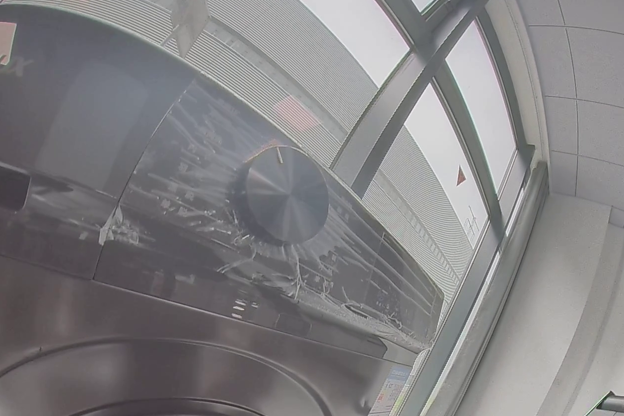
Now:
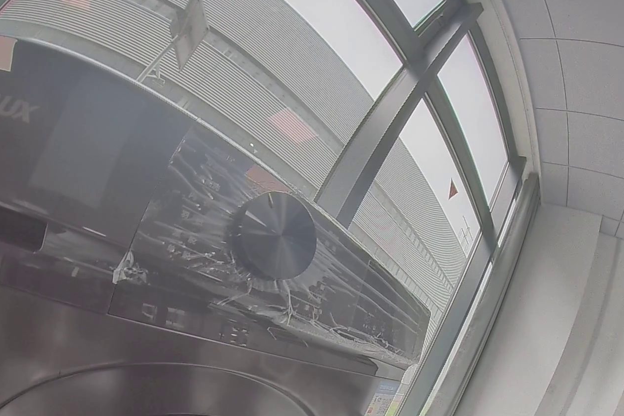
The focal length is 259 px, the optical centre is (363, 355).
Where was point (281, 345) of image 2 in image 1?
[288, 320]
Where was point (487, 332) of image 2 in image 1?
[494, 322]
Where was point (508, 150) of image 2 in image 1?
[517, 138]
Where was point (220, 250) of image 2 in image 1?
[221, 209]
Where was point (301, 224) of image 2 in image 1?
[313, 181]
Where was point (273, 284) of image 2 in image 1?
[280, 250]
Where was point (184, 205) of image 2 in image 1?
[183, 157]
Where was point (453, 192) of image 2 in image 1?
[461, 179]
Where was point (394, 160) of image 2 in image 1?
[400, 148]
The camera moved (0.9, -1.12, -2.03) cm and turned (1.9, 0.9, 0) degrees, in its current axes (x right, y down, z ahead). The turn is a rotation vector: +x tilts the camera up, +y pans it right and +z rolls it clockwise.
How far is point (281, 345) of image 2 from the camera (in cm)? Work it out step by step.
In image 1: (288, 320)
Lens distortion: small
Without the rotation = (288, 320) rotated by (-1.9, -0.9, 0) degrees = (284, 329)
Disparity in y = 329 − 345 = -16 px
Pixels from centre = 329 − 355 = -26 px
Depth = (focal length × move down − pixels from centre × move ahead) / disparity = (259 × (-1.12) − (-26) × (-2.03)) / (-16) = (-290.08 − 52.78) / (-16) = -342.86 / (-16) = 21.4 cm
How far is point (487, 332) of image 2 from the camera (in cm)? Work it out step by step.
In image 1: (494, 322)
Lens distortion: too large to triangulate
Depth ≈ 205.3 cm
